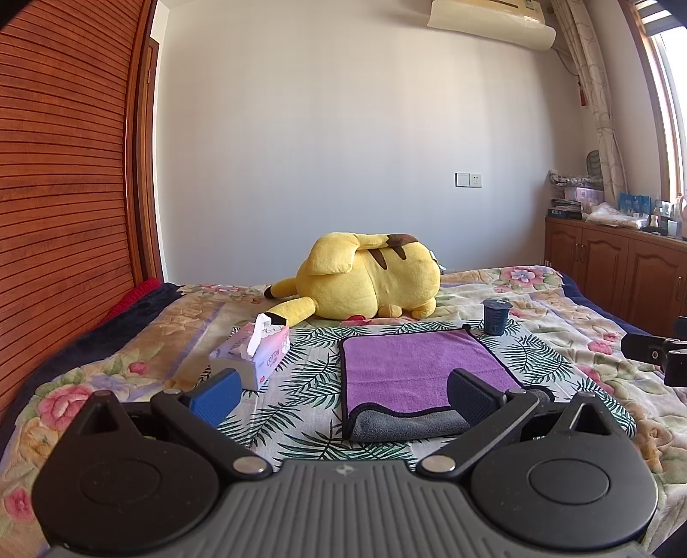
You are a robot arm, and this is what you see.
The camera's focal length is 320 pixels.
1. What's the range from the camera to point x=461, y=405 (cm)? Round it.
12 cm
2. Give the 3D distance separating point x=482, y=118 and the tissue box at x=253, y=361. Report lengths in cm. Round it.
187 cm
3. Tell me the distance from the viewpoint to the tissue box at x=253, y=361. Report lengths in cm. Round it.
45 cm
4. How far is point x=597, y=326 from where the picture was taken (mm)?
666 mm
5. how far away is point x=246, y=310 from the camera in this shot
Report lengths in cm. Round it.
87 cm
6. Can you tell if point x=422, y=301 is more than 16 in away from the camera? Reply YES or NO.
YES
